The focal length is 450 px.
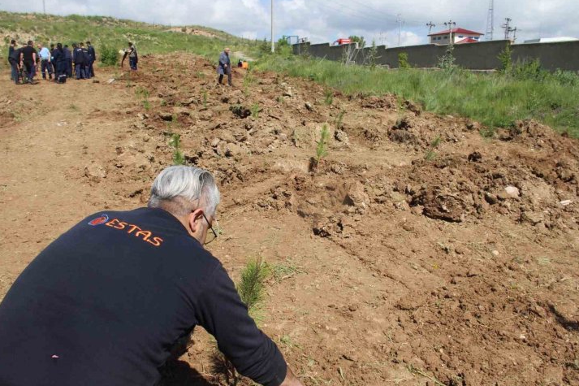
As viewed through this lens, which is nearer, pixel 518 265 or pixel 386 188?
pixel 518 265

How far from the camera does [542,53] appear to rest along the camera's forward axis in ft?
55.7

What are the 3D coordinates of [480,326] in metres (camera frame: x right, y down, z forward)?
(1.47, 1.02, 3.46)

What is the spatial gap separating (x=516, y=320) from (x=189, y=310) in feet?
9.42

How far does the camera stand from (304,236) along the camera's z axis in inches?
192

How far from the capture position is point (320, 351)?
3152mm

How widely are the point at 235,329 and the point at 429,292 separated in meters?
2.61

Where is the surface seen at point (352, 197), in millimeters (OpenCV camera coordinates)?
(740, 57, 5248)

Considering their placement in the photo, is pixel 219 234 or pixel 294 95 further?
pixel 294 95

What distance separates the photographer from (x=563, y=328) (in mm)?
3471

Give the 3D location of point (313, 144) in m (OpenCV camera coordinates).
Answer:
(0.40, -0.81, 7.43)

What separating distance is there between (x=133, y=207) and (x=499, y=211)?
4576 millimetres

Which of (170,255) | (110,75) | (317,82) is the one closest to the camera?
(170,255)

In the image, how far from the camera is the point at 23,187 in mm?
6384

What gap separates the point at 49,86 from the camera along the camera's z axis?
1321 cm

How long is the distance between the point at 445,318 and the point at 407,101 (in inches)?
261

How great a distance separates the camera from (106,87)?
12972 millimetres

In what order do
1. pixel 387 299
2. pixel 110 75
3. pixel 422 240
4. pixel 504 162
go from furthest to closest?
pixel 110 75 > pixel 504 162 > pixel 422 240 > pixel 387 299

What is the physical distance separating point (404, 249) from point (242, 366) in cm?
309

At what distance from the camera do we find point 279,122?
26.0 ft

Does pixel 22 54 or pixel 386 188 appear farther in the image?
pixel 22 54

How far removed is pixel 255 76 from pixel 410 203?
9.45 meters

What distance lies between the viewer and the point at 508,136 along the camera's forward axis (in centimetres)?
786
